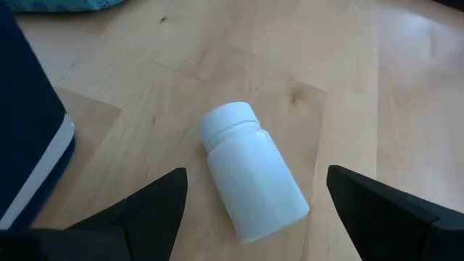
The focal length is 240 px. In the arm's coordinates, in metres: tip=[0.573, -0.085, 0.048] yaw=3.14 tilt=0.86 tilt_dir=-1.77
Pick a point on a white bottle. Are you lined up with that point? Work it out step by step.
White bottle: at (253, 174)
Where the gripper would land if it went straight down: (253, 176)
Error right in the picture ≈ 0.000 m
Error up in the picture ≈ 0.001 m
Picture right, in the arm's axes = (cos(yaw), sin(yaw)) = (cos(3.14), sin(3.14)) = (-1.000, 0.002)
Picture up, in the arm's axes = (-sin(yaw), cos(yaw)) = (-0.002, -1.000)
Move = error right × picture right + error up × picture up = 0.000 × (-1.000, 0.002) + 0.001 × (-0.002, -1.000) = (0.000, -0.001) m
Target = tip + move = (0.573, -0.085) + (0.000, -0.001) = (0.573, -0.086) m
Length of the move = √(0.000² + (-0.001)²) = 0.001 m
Lined up (within 0.02 m)? 0.001 < 0.02, so yes
